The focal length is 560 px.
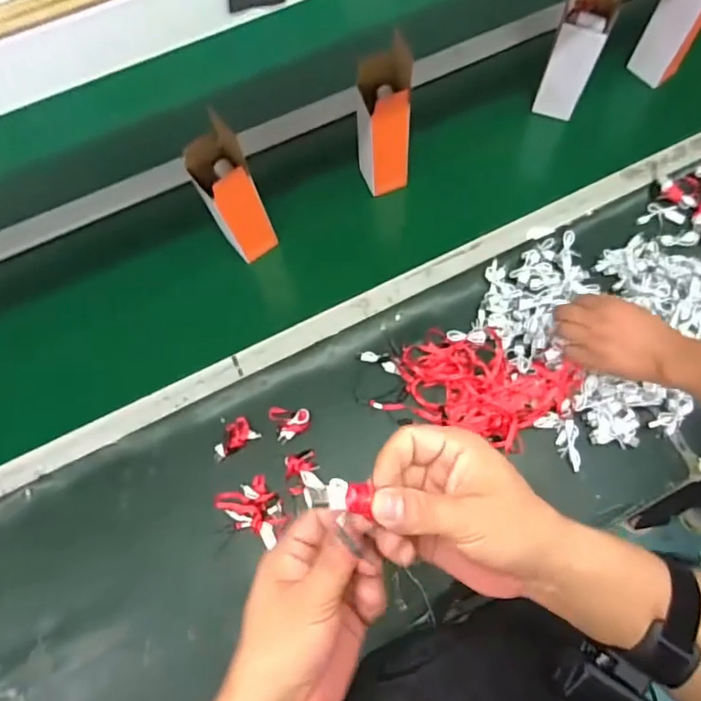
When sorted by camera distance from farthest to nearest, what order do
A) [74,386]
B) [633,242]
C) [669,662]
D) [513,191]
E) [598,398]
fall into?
[74,386] → [513,191] → [633,242] → [598,398] → [669,662]

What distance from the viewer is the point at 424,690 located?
374 millimetres

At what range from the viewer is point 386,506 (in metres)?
0.310

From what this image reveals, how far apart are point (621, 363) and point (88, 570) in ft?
2.311

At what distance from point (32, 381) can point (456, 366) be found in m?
0.888

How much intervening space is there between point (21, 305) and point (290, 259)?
20.45 inches

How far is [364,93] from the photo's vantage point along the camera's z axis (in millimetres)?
744

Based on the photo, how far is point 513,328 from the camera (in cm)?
77.6

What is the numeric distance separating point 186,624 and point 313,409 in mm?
305

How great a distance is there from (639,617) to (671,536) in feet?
4.291

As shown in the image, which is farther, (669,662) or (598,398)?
(598,398)

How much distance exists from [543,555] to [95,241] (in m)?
0.993

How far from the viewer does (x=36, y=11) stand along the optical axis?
30.6 centimetres

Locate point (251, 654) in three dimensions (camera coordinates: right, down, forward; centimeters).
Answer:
(-5.6, 17.7, 33.1)

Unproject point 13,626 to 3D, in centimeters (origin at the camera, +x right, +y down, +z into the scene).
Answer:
(-40.9, 33.8, 72.0)

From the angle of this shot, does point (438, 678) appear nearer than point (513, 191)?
Yes

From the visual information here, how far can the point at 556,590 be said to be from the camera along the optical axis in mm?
328

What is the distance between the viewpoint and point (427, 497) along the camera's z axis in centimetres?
31.8

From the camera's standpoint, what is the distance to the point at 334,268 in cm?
102.3

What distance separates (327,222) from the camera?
0.964 metres

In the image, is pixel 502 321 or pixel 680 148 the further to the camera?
pixel 680 148

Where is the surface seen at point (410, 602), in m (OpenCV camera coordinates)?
(0.076, 0.313, 0.691)

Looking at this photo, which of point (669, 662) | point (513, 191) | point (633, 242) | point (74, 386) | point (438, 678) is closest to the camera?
point (669, 662)
